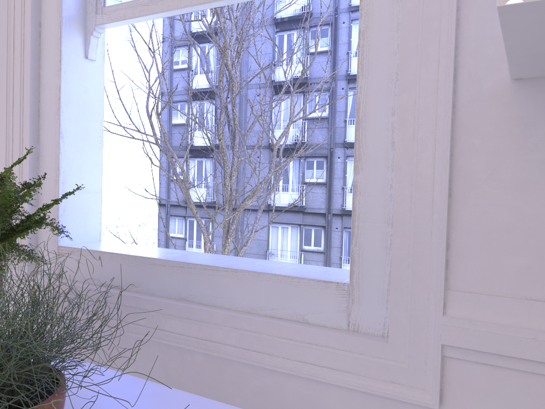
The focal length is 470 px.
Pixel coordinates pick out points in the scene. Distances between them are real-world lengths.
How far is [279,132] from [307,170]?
510 mm

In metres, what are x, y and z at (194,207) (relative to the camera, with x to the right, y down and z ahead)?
(-0.51, 0.02, 3.07)

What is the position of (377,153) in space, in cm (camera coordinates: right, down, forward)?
(23, -11, 105)

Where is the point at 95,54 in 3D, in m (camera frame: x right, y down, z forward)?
(-0.62, -0.53, 1.66)

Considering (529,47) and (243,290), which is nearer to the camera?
(529,47)

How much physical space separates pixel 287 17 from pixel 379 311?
4364 millimetres

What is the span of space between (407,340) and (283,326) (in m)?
0.29

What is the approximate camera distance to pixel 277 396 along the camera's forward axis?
1.14 meters

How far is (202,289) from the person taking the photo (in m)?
1.29

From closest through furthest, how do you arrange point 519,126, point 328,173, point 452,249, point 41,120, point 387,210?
point 519,126
point 452,249
point 387,210
point 41,120
point 328,173

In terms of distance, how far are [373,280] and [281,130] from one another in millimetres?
3953

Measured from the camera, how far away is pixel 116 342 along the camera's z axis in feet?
4.59

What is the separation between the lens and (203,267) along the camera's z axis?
1.28 meters

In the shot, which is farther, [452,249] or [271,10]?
[271,10]

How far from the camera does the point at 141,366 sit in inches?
53.2

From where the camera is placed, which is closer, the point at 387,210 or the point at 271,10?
the point at 387,210

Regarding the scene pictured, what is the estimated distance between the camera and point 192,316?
1259mm

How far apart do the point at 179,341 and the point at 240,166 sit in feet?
13.0

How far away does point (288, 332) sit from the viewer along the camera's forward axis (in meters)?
1.12

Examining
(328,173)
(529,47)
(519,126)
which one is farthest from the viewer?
(328,173)

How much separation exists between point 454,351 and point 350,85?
3891 millimetres

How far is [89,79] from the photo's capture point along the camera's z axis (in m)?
1.66

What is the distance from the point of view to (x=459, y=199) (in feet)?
3.05
